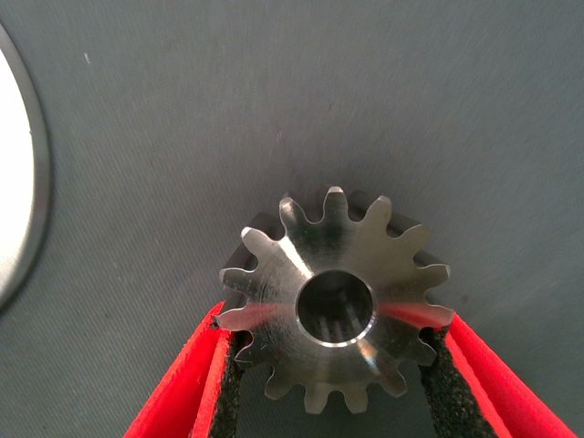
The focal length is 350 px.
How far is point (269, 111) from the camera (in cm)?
10.5
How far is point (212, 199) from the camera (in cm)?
10.5
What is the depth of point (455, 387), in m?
0.068
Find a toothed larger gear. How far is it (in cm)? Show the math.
Pixel: (359, 319)
Opposite edges: (254, 364), (427, 231)
Size in pixels = √((427 - 254)² + (364 - 231)²) = 218 px
Actual size ≈ 4.6 cm
Distance from the camera = focal length · actual size / size in pixels = 350 · 4.6 / 218 = 7.4 cm
